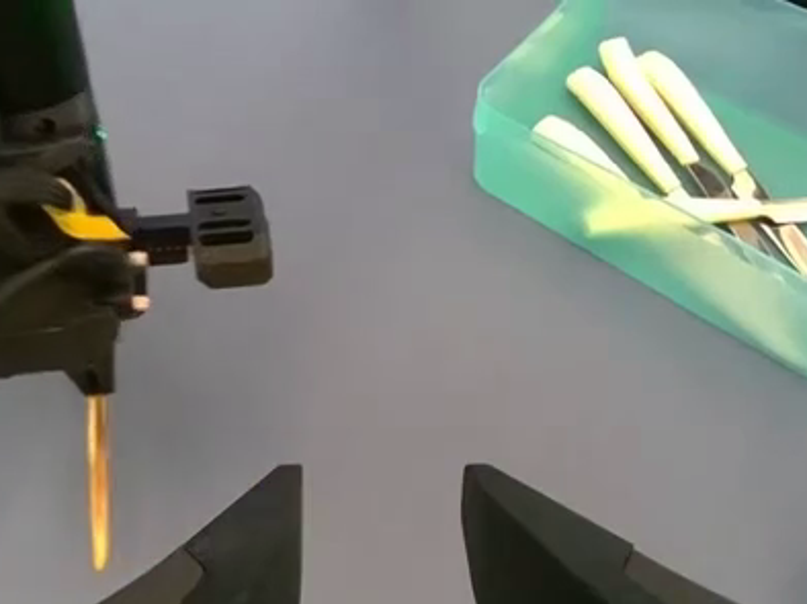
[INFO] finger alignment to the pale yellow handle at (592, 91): 0.174 m to the right; 0.084 m up
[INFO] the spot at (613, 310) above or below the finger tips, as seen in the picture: above
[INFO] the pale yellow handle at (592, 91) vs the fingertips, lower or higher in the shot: higher
